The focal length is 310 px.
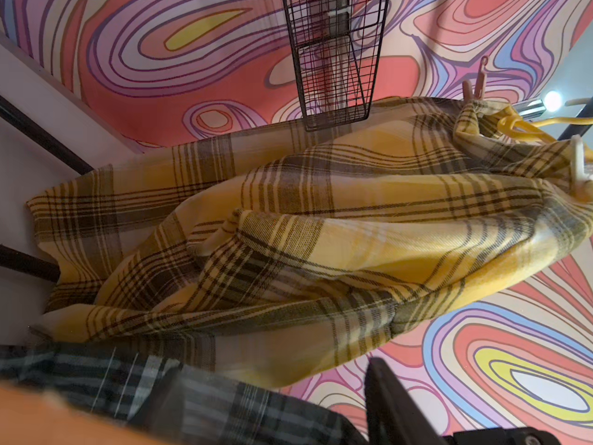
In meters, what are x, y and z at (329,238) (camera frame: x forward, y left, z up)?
(0.233, -0.023, -0.011)

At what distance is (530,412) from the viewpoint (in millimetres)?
678

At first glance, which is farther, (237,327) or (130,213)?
(130,213)

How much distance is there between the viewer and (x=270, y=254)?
23.3cm

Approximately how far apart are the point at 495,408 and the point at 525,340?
0.480 ft

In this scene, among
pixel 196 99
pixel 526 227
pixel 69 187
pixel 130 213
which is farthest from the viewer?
pixel 196 99

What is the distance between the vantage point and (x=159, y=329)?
248 mm

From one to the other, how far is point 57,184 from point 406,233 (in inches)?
17.36

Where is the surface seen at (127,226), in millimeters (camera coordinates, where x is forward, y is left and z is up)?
(458, 265, -6)

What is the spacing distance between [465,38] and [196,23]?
1.662 feet

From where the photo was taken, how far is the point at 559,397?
68.0 centimetres

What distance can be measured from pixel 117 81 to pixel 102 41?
0.073m

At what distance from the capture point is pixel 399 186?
0.980 feet

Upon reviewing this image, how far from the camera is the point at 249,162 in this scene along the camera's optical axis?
0.477m

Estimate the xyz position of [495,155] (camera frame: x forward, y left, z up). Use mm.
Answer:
(339, -200, 65)

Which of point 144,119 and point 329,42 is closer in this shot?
point 329,42

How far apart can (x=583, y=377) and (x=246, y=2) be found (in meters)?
0.891

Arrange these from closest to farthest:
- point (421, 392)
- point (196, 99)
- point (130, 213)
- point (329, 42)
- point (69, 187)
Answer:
point (69, 187) < point (130, 213) < point (329, 42) < point (196, 99) < point (421, 392)

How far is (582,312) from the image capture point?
716 millimetres

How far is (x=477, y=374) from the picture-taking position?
0.708m

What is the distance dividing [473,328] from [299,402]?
2.407 ft

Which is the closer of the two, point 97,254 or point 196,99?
point 97,254

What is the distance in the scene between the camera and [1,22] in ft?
1.207
